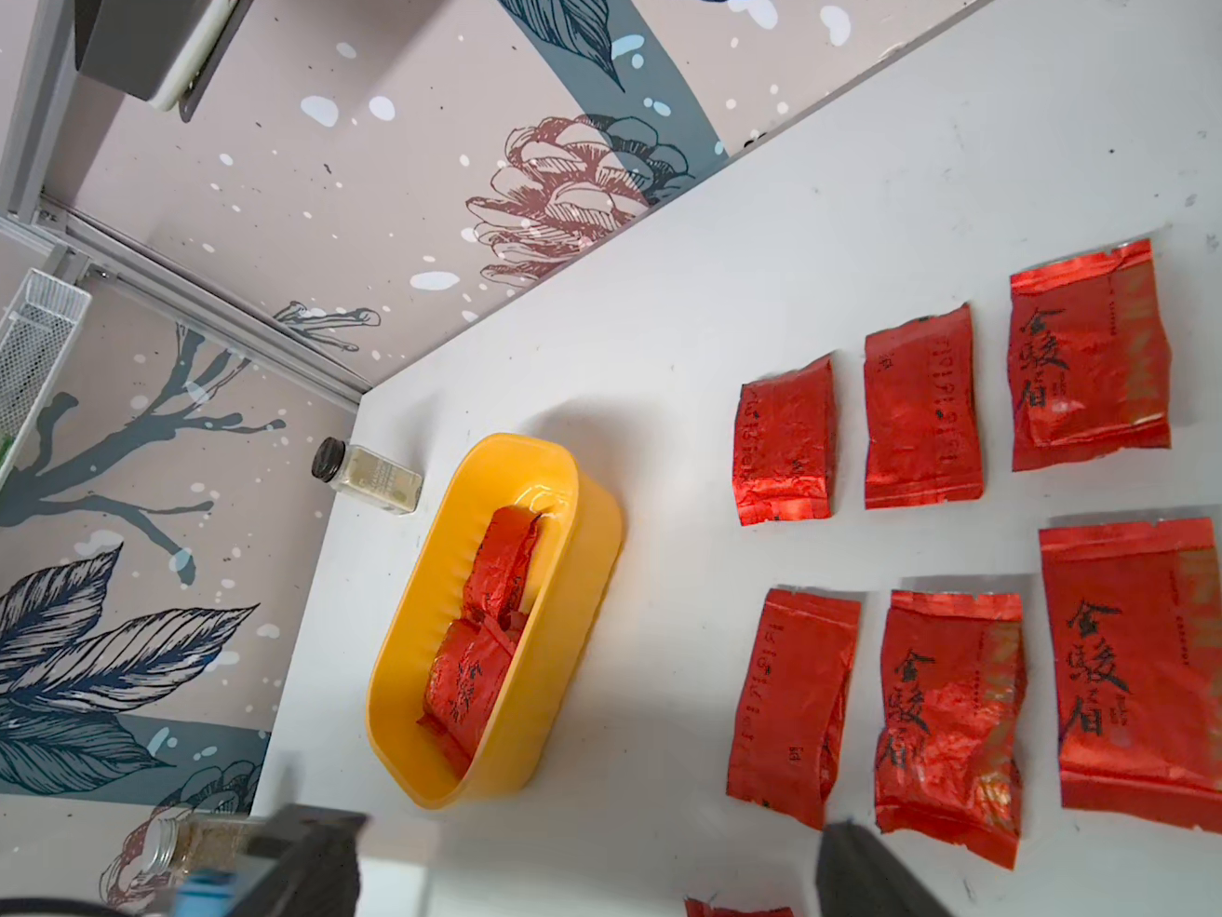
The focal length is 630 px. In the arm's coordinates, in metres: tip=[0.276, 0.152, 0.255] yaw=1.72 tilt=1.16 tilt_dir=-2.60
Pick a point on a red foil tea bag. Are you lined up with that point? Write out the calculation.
Red foil tea bag: at (1158, 757)
Where the gripper would land if it went straight down: (985, 891)
Error right in the picture ≈ 0.070 m
Error up in the picture ≈ 0.038 m
Picture right, in the arm's axes = (cos(yaw), sin(yaw)) = (cos(1.72), sin(1.72)) = (-0.149, 0.989)
Picture up, in the arm's axes = (-sin(yaw), cos(yaw)) = (-0.989, -0.149)
Move = error right × picture right + error up × picture up = 0.070 × (-0.149, 0.989) + 0.038 × (-0.989, -0.149) = (-0.048, 0.064) m
Goal = tip + move = (0.276, 0.152) + (-0.048, 0.064) = (0.228, 0.216) m
Distance to move = √((-0.048)² + 0.064²) = 0.080 m
Lined up (within 0.02 m)? 0.080 ≥ 0.02, so no
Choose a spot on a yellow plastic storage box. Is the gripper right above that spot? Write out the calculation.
Yellow plastic storage box: at (513, 470)
Where the gripper would land if it went straight down: (985, 891)
Error right in the picture ≈ -0.253 m
Error up in the picture ≈ 0.280 m
Picture right, in the arm's axes = (cos(yaw), sin(yaw)) = (cos(1.72), sin(1.72)) = (-0.149, 0.989)
Picture up, in the arm's axes = (-sin(yaw), cos(yaw)) = (-0.989, -0.149)
Move = error right × picture right + error up × picture up = -0.253 × (-0.149, 0.989) + 0.280 × (-0.989, -0.149) = (-0.239, -0.292) m
Goal = tip + move = (0.276, 0.152) + (-0.239, -0.292) = (0.037, -0.140) m
Distance to move = √((-0.239)² + (-0.292)²) = 0.377 m
Lined up (within 0.02 m)? 0.377 ≥ 0.02, so no
